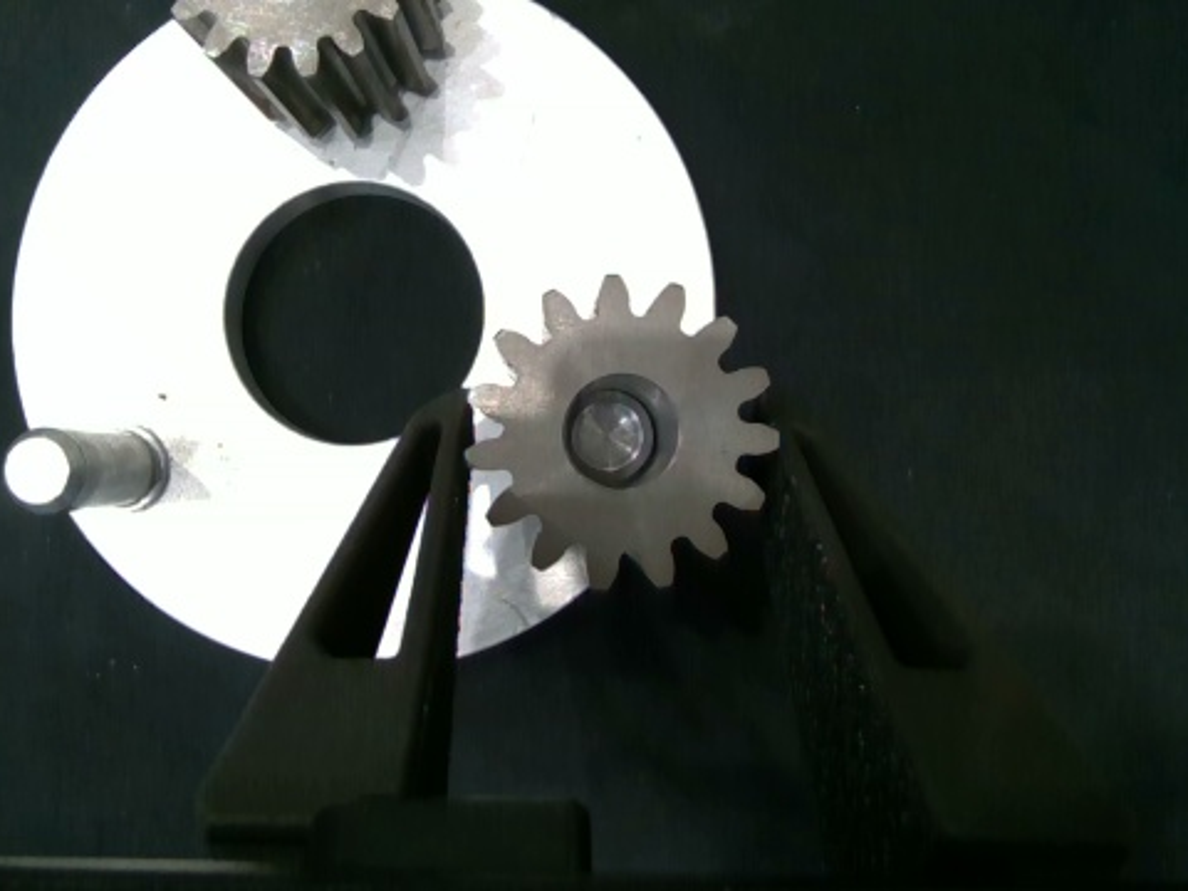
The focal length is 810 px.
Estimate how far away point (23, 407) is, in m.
0.165
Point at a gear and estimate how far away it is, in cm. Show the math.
Pixel: (627, 436)
Endpoints: (483, 413), (757, 455)
Size in pixels = √((757 - 483)² + (455 - 413)²) = 277 px
Physical size ≈ 3.8 cm
Distance from the camera = focal length · physical size / size in pixels = 810 · 3.8 / 277 = 11.1 cm
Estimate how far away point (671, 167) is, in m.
0.153
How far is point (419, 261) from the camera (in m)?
0.162
